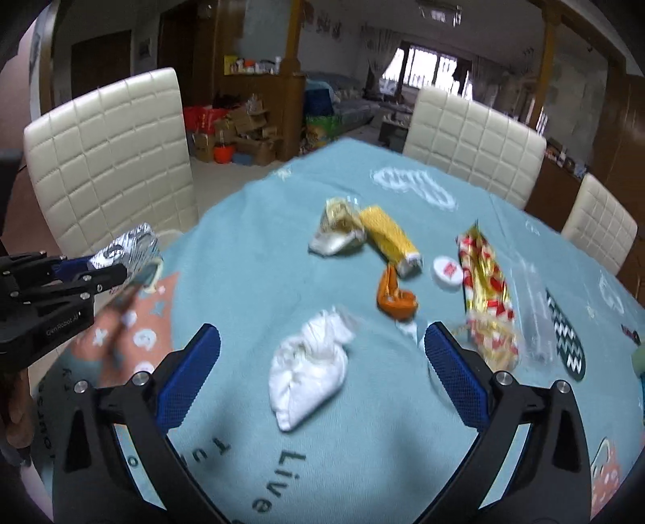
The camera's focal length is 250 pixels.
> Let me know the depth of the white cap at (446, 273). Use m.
0.235 meters
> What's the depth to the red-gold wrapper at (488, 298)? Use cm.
22.2 centimeters
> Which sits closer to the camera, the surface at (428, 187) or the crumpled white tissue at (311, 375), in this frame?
the crumpled white tissue at (311, 375)
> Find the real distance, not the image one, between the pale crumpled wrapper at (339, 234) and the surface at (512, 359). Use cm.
19.9 centimeters
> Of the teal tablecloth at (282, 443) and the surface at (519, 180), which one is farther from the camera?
the surface at (519, 180)
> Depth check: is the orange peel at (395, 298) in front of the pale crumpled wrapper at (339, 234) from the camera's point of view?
yes
